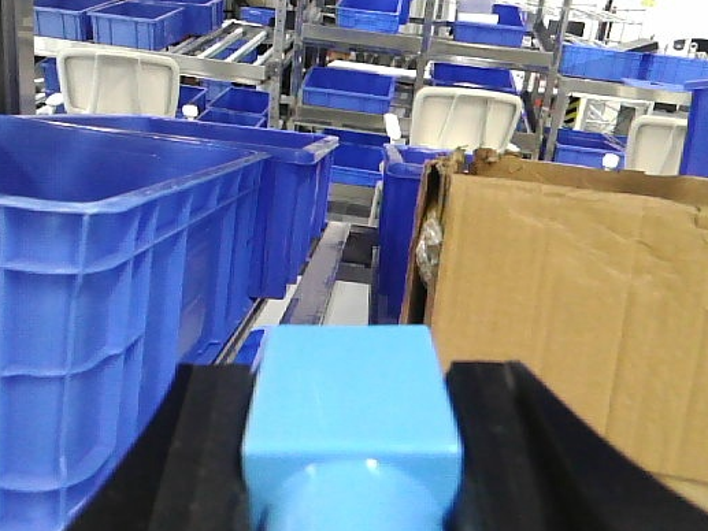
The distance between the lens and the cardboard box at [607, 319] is 0.392 m.
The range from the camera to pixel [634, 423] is 0.401 m.
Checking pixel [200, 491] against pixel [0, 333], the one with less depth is pixel [200, 491].
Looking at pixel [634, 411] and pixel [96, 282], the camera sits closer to pixel [96, 282].
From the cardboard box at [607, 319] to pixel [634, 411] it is 0.057 m.
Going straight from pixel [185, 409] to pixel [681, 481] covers 0.387 m.
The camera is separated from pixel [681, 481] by 0.403 m.
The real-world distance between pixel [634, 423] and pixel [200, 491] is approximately 0.373 m.
